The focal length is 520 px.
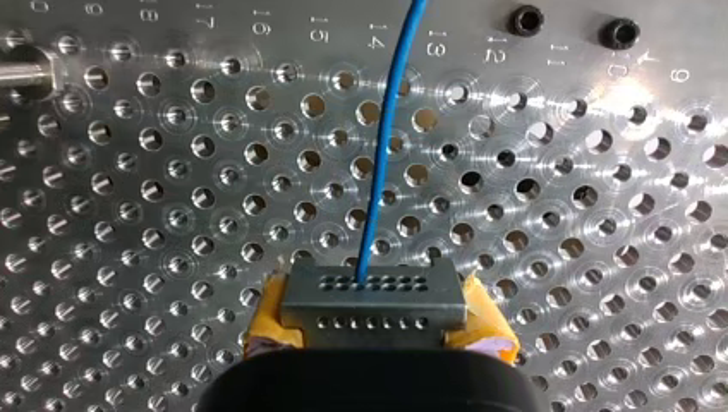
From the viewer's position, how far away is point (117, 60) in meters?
0.19

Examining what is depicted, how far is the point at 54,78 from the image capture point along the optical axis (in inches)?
7.25

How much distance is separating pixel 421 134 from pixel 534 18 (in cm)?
5.2

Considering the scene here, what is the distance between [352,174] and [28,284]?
148mm

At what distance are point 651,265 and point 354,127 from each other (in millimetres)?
121

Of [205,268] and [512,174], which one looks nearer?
[512,174]

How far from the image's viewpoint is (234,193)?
19.8cm

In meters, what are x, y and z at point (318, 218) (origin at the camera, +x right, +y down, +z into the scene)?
(-0.018, -0.001, 0.198)

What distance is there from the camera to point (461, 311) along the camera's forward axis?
0.11m

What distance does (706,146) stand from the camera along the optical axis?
17.6 centimetres

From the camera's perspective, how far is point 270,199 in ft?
0.65

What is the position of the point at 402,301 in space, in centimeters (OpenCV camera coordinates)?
(0.8, 1.8, 11.3)

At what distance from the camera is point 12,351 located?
0.23 metres

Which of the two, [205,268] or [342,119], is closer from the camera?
[342,119]

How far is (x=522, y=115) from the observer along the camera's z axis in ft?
0.59

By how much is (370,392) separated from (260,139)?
0.14m
